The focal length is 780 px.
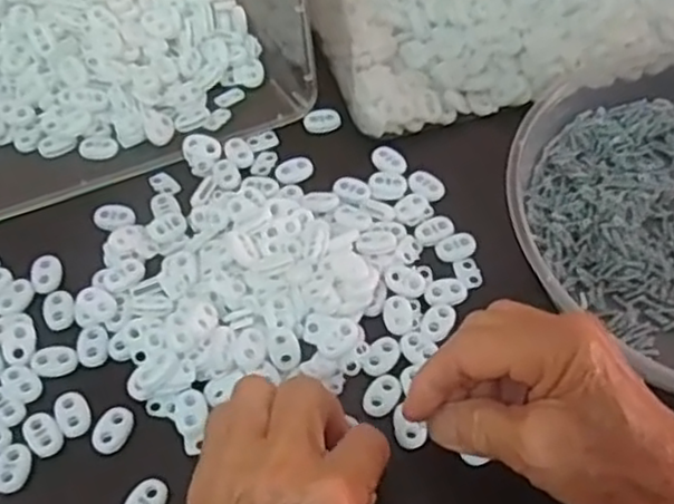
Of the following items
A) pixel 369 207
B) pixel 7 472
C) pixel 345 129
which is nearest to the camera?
pixel 7 472

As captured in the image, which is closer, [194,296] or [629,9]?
[194,296]

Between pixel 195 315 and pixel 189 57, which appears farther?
pixel 189 57

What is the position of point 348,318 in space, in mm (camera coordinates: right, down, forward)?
(6, 34, 391)

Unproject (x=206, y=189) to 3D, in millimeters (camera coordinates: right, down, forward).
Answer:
(-75, -36, 452)

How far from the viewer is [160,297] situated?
40.1 centimetres

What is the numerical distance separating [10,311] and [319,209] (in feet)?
0.56

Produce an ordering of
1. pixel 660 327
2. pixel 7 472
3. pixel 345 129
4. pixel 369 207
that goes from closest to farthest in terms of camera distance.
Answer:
pixel 7 472 < pixel 660 327 < pixel 369 207 < pixel 345 129

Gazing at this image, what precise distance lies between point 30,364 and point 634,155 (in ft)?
1.18

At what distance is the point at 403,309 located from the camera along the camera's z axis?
1.331 feet

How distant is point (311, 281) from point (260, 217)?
0.06 metres

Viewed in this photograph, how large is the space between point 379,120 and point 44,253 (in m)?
0.21

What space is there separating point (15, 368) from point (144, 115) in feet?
0.56

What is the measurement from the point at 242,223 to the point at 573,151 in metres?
0.20

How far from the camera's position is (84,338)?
396 mm

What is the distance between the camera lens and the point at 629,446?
0.27 metres

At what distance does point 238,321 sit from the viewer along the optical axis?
39.0 cm

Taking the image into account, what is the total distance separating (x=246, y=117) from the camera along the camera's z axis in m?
0.49

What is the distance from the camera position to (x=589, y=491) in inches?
10.80

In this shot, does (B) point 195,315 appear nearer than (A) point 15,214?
Yes

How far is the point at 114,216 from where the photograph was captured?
442mm

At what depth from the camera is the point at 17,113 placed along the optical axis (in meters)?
0.48

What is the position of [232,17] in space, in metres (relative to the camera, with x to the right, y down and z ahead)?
(-0.068, -0.154, 0.518)
